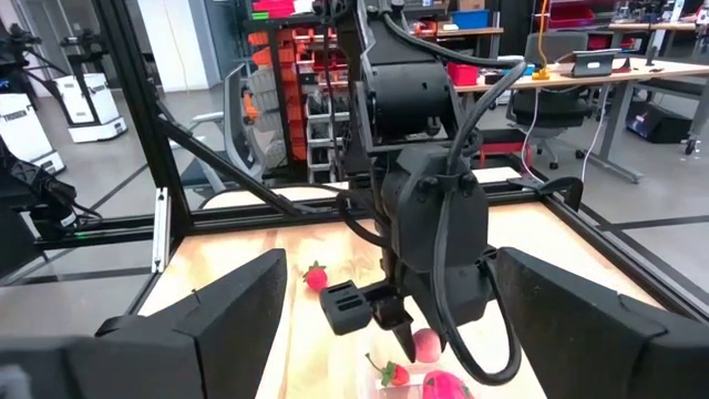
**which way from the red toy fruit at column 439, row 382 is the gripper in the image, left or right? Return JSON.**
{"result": "left"}

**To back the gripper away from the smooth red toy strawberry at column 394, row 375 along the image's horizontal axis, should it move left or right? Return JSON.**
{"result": "left"}

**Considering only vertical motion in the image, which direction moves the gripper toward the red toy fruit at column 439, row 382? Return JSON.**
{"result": "down"}

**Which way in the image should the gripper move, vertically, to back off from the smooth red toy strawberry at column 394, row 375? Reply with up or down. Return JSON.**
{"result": "up"}

